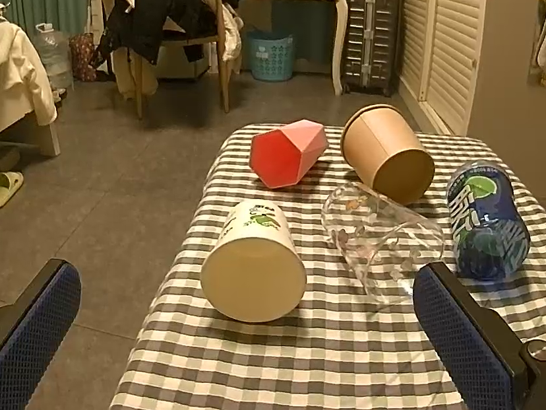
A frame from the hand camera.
**Question:** To reach the brown paper cup near [384, 150], which way would the white cup near [252, 275] need to slide across the image, right or left?
1) right 2) left
**Answer:** 1

**Question:** Does moving the brown paper cup near [384, 150] to where the white cup near [252, 275] is mean moving it farther from the camera or closer to the camera?
1) closer 2) farther
**Answer:** 1

**Question:** Which way across the photo must the white cup near [252, 275] be dragged so that it reaches the blue bottle near [490, 234]? Choose right or left.
1) right 2) left
**Answer:** 1

**Question:** Which way, up or down in the image, would the brown paper cup near [384, 150] have to slide to end up at the blue bottle near [490, 234]?
1) up 2) down
**Answer:** 2

**Question:** From what you can see on screen, is the brown paper cup near [384, 150] up or down from the white cup near [252, 275]?
1) up 2) down
**Answer:** 1

**Question:** Does the brown paper cup near [384, 150] measure under 2 inches across?
1) Yes 2) No
**Answer:** 2

